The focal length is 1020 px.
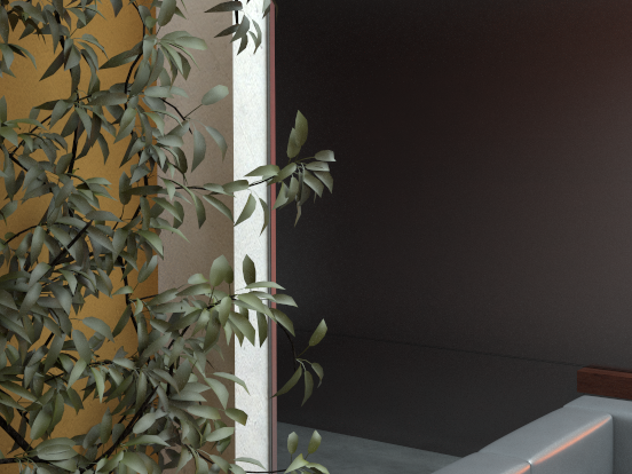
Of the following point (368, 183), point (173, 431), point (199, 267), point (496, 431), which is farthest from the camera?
point (368, 183)

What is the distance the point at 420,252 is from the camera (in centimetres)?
582

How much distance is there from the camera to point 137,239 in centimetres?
210

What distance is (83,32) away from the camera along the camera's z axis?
2.30 meters

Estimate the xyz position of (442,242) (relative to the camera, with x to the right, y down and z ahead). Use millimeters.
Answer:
(716, 29, 5721)

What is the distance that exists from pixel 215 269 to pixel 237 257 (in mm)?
254

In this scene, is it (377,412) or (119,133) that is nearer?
(119,133)

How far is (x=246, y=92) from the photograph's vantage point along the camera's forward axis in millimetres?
2364

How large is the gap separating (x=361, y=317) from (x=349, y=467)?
91cm

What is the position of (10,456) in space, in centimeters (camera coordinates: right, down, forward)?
(-64, 46, 222)

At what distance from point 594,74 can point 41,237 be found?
3.81 meters

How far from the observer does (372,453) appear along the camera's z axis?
19.3ft

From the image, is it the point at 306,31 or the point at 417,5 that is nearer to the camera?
the point at 417,5

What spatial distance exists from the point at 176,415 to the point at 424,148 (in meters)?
3.88

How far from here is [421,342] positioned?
5.86 metres

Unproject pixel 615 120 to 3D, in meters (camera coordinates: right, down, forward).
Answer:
(1.52, -0.59, 5.03)

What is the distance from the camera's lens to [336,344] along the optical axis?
625cm

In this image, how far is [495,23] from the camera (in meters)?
5.41

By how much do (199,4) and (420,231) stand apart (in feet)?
11.7

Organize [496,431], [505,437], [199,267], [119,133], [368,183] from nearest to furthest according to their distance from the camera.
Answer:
[119,133] < [199,267] < [505,437] < [496,431] < [368,183]

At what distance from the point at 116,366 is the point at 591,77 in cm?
365

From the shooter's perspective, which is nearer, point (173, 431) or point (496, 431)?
point (173, 431)

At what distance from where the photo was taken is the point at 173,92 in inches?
83.2
